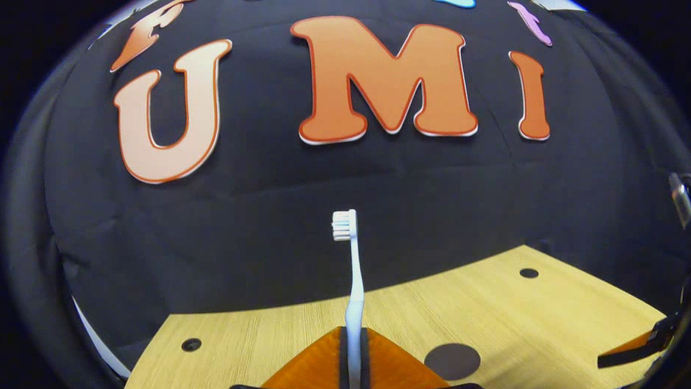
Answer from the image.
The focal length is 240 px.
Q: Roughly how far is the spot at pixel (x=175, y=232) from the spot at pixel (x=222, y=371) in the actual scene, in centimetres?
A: Just about 38.8 cm.
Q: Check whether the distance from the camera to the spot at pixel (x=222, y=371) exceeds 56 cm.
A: No
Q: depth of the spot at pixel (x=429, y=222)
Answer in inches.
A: I'd say 23.2 in.
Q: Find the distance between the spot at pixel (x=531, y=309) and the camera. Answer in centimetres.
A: Looks like 34.0 cm.
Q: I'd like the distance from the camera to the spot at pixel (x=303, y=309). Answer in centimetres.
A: Estimated at 51.7 cm.
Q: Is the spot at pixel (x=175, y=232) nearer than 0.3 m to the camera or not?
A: No
